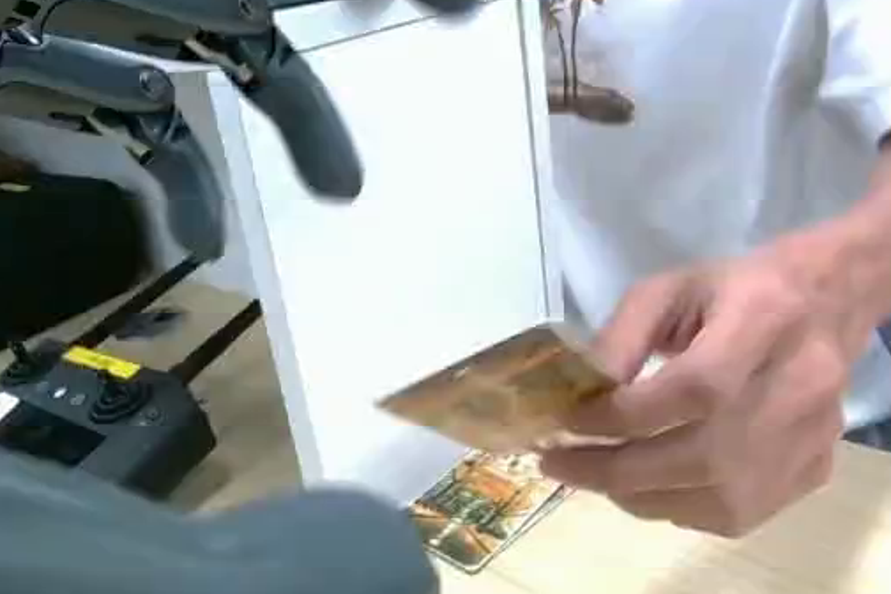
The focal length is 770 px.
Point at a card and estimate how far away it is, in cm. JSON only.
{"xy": [490, 499], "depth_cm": 37.9}
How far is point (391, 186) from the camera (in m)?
0.330
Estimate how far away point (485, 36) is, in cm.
35.7
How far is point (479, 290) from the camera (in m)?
0.380
